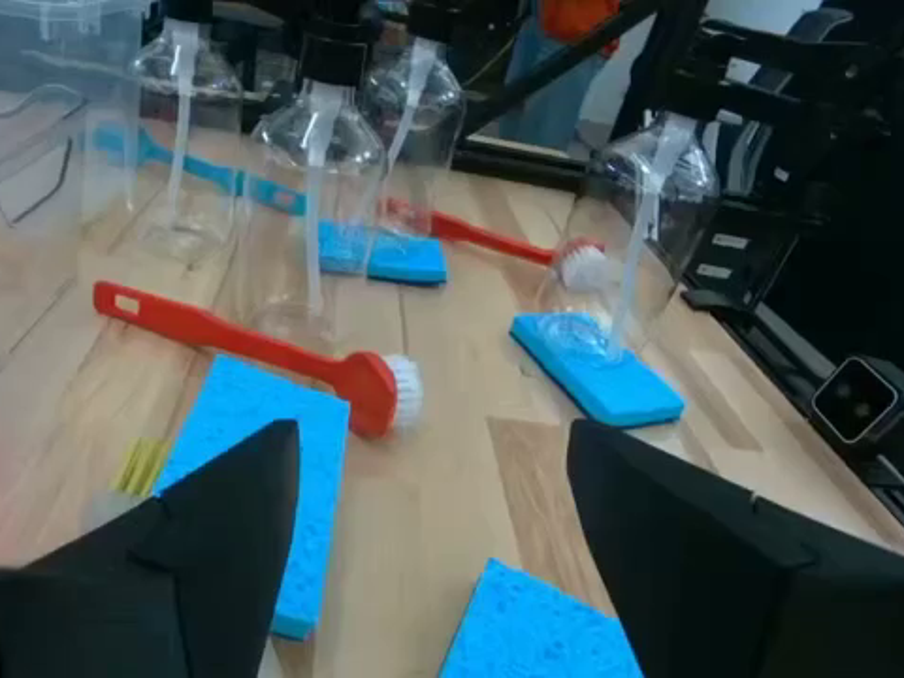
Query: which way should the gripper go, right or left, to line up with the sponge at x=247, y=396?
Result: Left.
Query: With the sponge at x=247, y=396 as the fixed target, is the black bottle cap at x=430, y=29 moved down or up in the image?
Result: Down.
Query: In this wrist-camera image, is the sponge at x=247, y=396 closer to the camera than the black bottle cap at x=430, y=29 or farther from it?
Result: Closer.
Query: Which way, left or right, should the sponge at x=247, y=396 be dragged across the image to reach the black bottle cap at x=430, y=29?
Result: Right.
